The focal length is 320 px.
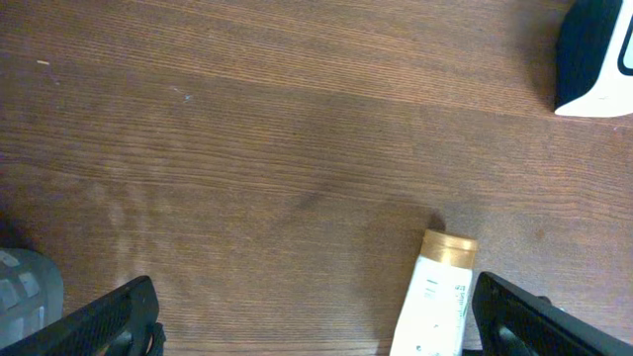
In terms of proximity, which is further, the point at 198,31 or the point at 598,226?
the point at 598,226

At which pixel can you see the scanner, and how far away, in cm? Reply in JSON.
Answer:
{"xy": [593, 54], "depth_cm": 29.7}

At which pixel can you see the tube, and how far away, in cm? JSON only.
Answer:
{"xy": [433, 307], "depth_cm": 28.8}

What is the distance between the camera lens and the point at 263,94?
0.311 metres

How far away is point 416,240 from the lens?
1.071 feet

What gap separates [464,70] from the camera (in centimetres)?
33.8

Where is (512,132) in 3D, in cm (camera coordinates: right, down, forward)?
(21.0, -5.0, 34.3)

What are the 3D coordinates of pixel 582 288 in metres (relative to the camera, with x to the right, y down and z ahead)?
(0.291, 0.121, 0.349)

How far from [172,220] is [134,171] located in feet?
0.186

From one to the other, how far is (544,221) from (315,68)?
0.294 meters

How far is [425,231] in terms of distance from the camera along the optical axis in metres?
0.307

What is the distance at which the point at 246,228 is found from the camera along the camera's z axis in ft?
1.001

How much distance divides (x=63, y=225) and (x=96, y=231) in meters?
0.028

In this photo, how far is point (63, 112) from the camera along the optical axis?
0.943 ft

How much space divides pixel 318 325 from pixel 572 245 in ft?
0.949

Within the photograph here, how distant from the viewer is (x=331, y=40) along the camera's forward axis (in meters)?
0.321

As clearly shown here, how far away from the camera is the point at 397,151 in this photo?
32.6cm

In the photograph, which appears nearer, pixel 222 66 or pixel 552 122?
pixel 222 66

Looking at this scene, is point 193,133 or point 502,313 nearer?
point 502,313
